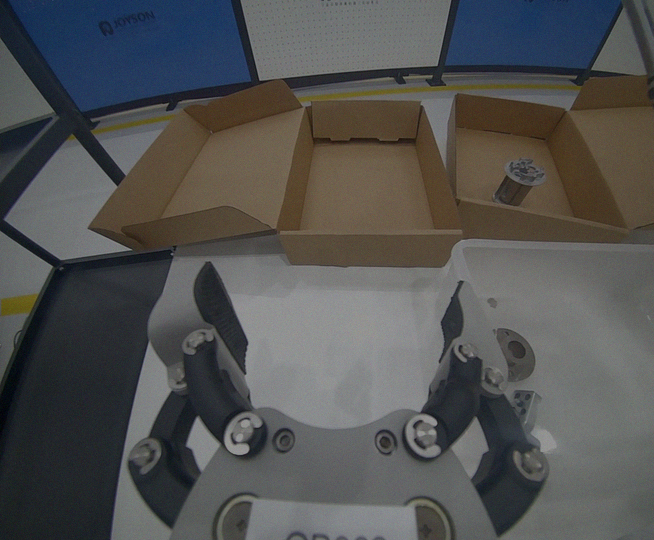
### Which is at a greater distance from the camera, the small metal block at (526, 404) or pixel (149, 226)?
pixel (149, 226)

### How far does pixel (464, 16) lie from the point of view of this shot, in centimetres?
144.1

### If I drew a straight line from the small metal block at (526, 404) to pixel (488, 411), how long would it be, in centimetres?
21.8

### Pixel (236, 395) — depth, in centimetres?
7.6

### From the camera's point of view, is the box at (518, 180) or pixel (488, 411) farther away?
box at (518, 180)

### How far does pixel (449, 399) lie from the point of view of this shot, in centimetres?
7.0

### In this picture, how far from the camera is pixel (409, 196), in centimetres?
38.8

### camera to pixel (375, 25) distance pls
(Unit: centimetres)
144.9

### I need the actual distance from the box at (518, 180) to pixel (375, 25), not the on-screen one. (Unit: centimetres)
182.1

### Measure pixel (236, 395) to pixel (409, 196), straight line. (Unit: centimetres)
38.8

